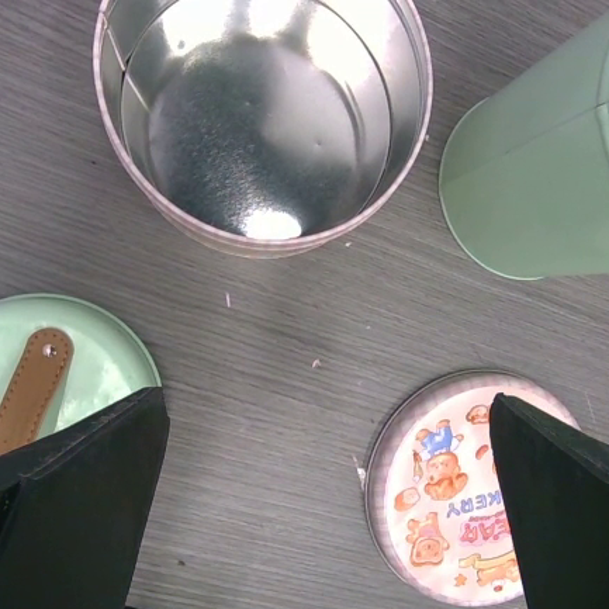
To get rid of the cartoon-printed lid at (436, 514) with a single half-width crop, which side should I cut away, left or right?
right
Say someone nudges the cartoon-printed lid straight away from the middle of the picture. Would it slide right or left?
right
